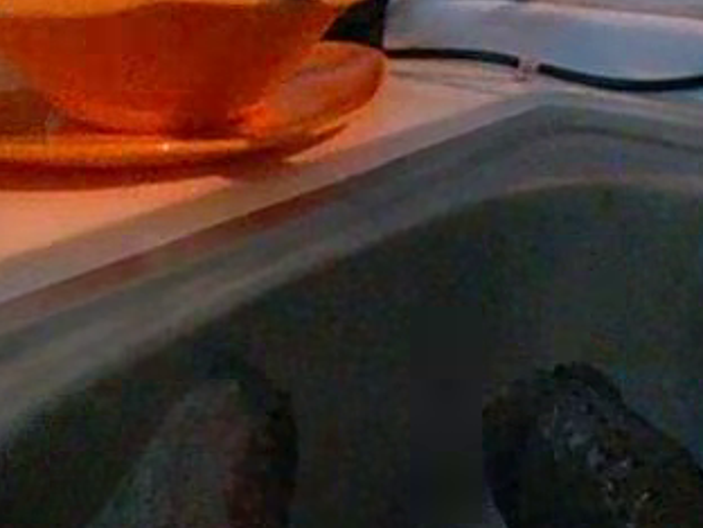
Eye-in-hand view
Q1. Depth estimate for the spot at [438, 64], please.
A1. 49.9 cm.

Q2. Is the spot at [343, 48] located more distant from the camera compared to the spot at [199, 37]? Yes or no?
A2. Yes.

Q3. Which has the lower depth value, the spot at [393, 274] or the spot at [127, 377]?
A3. The spot at [127, 377].

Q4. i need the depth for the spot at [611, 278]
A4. 35.5 cm.

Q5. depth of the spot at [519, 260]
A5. 34.7 cm.

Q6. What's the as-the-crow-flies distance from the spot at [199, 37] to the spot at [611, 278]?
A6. 18.1 cm.

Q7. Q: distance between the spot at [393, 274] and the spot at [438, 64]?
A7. 22.3 cm.

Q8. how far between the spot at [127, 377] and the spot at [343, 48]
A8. 26.6 cm.

